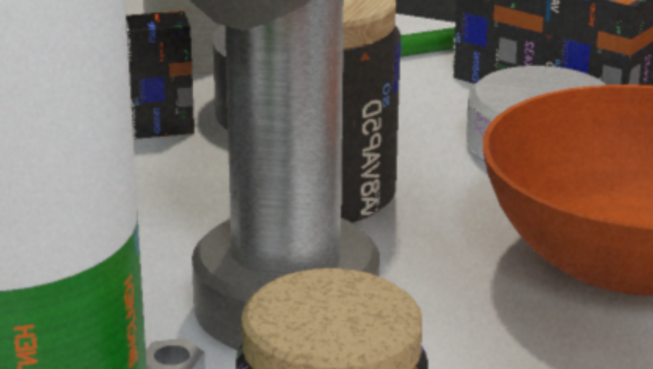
<question>How much is the distance from the box located at (x=564, y=16) to the bowl located at (x=649, y=182)? Tell me briefly.</question>
<answer>roughly 14.1 centimetres</answer>
<question>When you look at this photo, can you tell me which of the two, the nut located at (x=175, y=368) or pixel (x=140, y=22), is positioned farther away from the camera that took it? Tell me briefly.</question>
<answer>I think pixel (x=140, y=22).</answer>
<question>Determine the distance from the nut located at (x=175, y=368) to pixel (x=507, y=354). Tell me briefly.</question>
<answer>15.4 centimetres or so.</answer>
<question>Please tell me the depth of the box located at (x=564, y=16) as seen from the camera. Tell me briefly.</question>
<answer>I'd say 91.2 centimetres.</answer>
<question>Which sits in front relative to the camera, pixel (x=391, y=73) or pixel (x=512, y=35)? Tell me briefly.</question>
<answer>Pixel (x=391, y=73) is closer to the camera.</answer>
